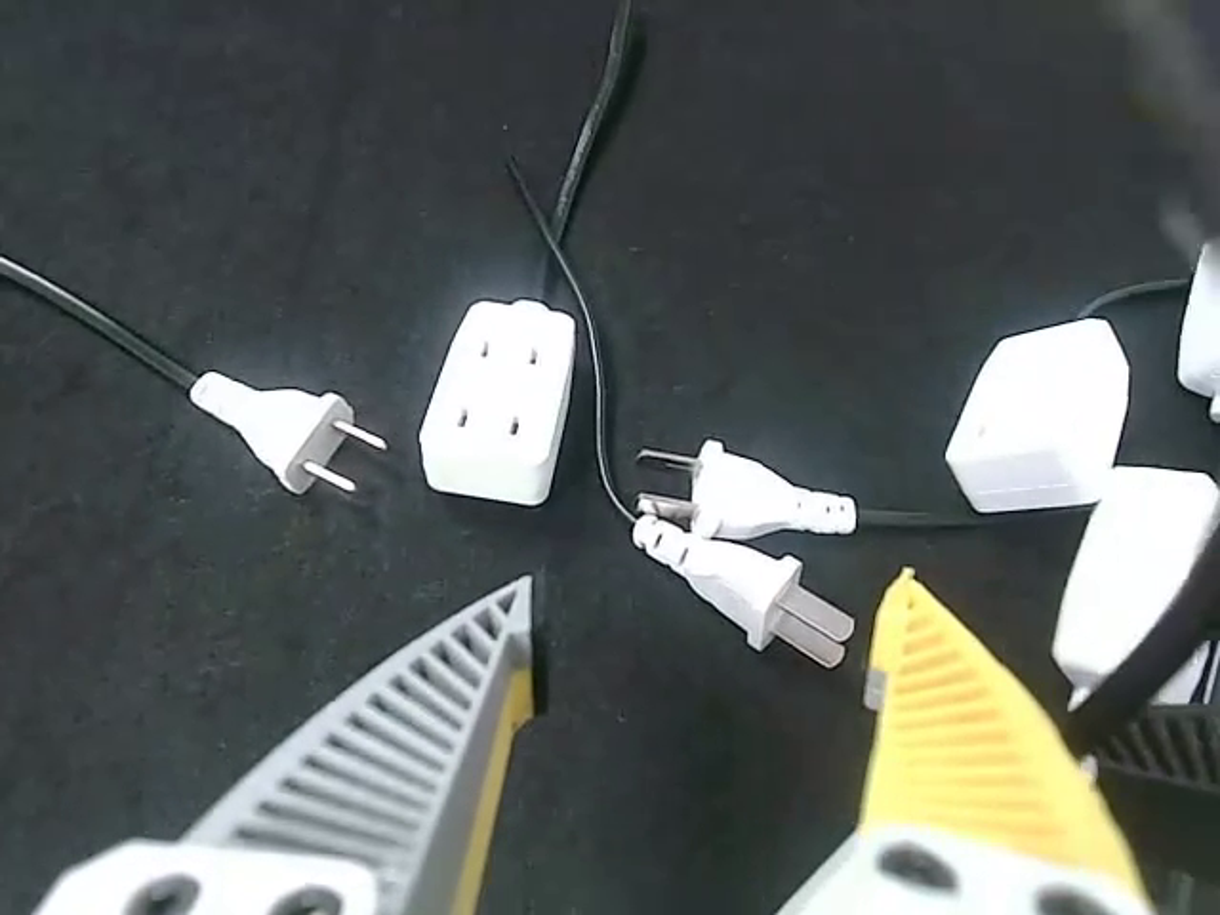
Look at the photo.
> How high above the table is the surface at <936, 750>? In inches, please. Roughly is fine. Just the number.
4
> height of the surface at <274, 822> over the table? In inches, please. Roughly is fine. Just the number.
4
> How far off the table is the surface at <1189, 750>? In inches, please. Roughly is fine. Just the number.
2
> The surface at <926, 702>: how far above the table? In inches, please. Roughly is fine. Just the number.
4
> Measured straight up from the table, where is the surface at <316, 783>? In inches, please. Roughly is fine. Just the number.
4
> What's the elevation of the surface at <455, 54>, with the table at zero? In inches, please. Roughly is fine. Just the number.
0
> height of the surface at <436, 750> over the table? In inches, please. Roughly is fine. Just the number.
4
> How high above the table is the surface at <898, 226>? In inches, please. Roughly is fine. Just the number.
0
